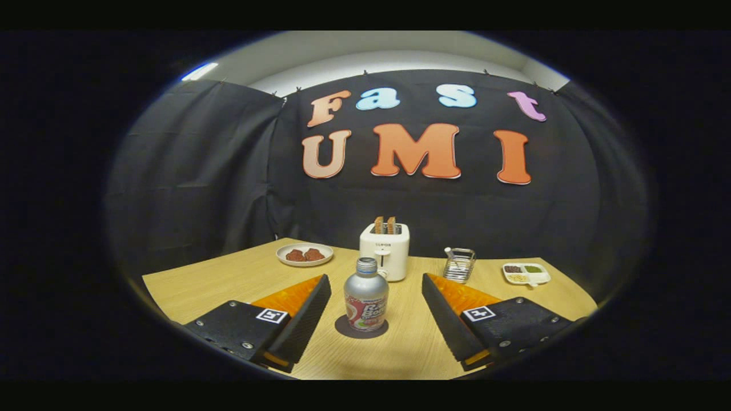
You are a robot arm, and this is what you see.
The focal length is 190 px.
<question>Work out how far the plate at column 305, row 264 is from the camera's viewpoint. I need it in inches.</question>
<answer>22.8 inches</answer>
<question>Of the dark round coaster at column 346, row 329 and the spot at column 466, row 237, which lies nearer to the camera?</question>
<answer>the dark round coaster at column 346, row 329</answer>
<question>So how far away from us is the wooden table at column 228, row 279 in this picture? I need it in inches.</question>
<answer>16.0 inches</answer>
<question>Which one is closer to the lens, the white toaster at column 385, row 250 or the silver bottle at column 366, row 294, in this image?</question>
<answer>the silver bottle</answer>
